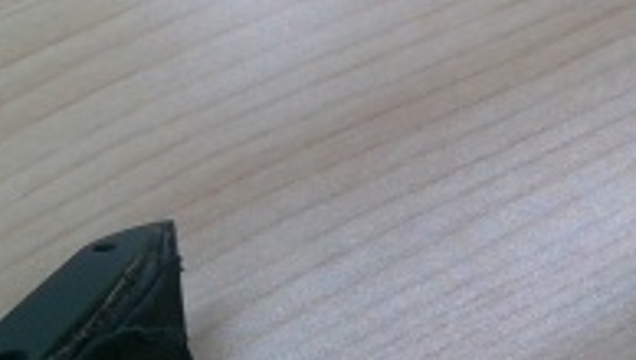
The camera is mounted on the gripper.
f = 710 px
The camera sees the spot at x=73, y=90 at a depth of 131 millimeters.
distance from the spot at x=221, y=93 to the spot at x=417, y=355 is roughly 58 millimeters
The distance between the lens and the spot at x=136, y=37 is 137 millimeters.
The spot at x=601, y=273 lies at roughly 103 millimeters from the camera.
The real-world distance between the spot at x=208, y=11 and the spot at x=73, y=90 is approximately 28 millimeters.
